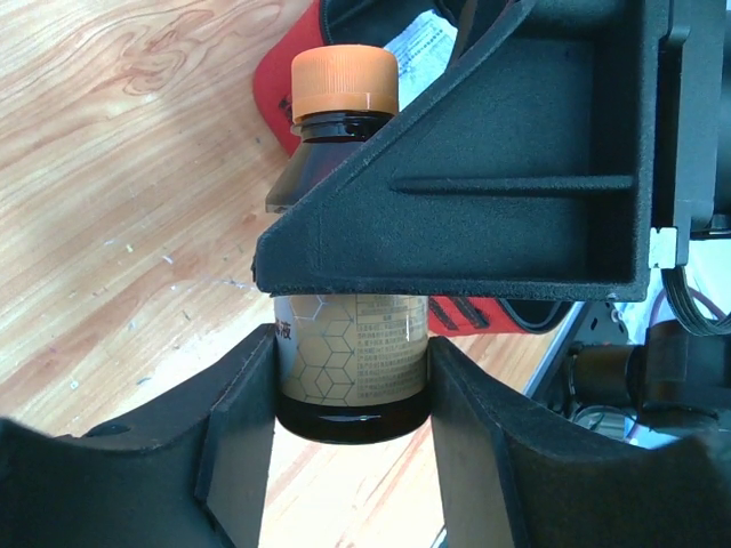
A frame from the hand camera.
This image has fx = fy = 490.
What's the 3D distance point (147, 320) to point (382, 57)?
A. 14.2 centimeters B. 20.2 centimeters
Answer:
B. 20.2 centimeters
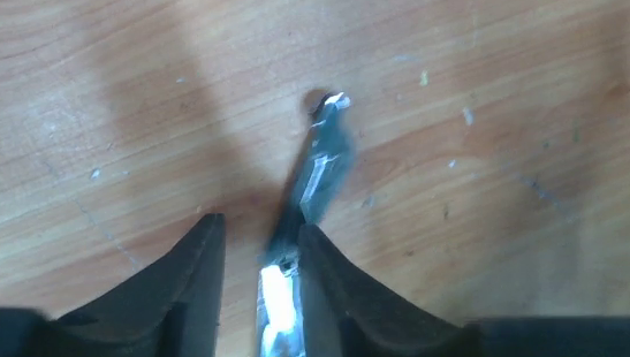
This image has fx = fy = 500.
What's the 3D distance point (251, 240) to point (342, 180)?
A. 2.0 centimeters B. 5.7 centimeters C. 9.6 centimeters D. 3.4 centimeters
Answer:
D. 3.4 centimeters
